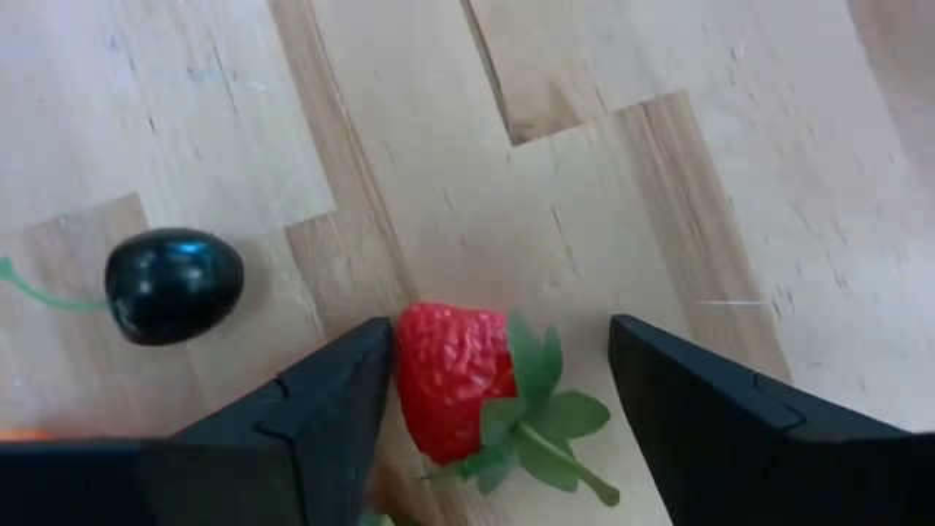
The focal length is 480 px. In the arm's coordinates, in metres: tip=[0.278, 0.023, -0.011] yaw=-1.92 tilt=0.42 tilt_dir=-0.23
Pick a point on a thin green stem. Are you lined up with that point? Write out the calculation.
Thin green stem: at (608, 496)
Spot straight below the gripper: (511, 343)
Gap right in the image ~ 0.023 m
Gap up in the image ~ -0.035 m
Image right, in the arm's axes = (cos(yaw), sin(yaw)) = (cos(-1.92), sin(-1.92)) = (-0.342, -0.940)
Image up, in the arm's axes = (-sin(yaw), cos(yaw)) = (0.940, -0.342)
Move = gap right * image right + gap up * image up = 0.023 * (-0.342, -0.940) + (-0.035) * (0.940, -0.342) = (-0.041, -0.010) m
Goal = tip + move = (0.278, 0.023) + (-0.041, -0.010) = (0.237, 0.013) m
Distance to move = sqrt((-0.041)**2 + (-0.010)**2) = 0.042 m
Lined up (within 0.02 m)? 0.042 >= 0.02, so no
